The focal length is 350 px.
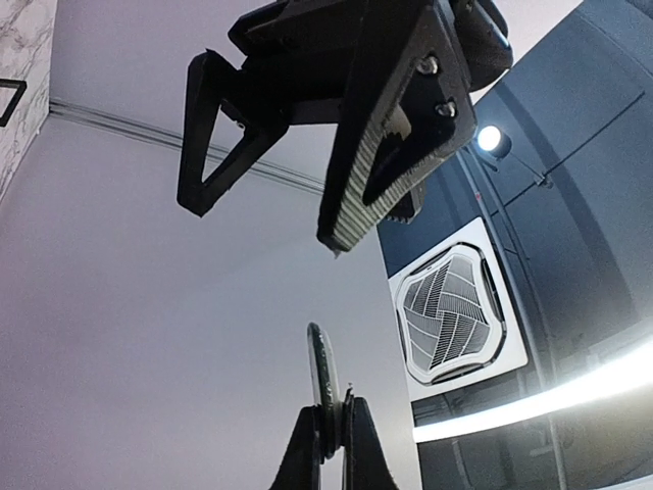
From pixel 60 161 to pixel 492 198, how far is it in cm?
235.8

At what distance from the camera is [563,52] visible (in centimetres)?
186.2

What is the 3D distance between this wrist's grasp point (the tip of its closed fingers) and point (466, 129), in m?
0.114

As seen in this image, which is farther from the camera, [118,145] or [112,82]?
[118,145]

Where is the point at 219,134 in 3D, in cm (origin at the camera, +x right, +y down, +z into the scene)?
(-24.1, -26.6, 81.5)

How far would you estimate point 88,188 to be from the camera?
606mm

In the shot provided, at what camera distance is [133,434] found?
447 millimetres

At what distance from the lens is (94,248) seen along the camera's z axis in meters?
0.561

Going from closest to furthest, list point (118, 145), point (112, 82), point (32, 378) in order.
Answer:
point (32, 378)
point (112, 82)
point (118, 145)

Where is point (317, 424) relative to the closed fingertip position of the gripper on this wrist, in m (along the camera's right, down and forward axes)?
(-0.001, -0.005, -0.011)

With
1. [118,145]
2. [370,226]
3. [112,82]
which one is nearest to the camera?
[370,226]

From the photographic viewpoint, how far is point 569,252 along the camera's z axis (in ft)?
5.679

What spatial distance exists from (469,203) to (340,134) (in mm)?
2437

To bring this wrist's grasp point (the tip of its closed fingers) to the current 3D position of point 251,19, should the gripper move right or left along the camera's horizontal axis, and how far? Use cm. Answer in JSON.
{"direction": "left", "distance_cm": 3.4}

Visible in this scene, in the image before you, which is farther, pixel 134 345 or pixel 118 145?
pixel 118 145

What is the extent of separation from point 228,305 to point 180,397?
0.206m

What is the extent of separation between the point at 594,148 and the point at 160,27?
232.2 cm

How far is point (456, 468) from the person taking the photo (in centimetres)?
154.3

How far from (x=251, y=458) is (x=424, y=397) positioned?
1.394 m

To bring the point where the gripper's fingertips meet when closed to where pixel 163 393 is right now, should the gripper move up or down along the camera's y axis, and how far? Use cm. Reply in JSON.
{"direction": "down", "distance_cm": 19.9}

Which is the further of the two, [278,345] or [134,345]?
[278,345]

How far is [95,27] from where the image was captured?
0.511 meters

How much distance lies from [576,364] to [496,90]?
2.033m

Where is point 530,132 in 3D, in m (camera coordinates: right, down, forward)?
(1.473, -0.768, 2.059)

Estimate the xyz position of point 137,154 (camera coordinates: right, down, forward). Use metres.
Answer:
(-0.415, -0.202, 0.717)

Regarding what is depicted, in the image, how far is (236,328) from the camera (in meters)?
0.651

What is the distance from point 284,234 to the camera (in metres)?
0.842
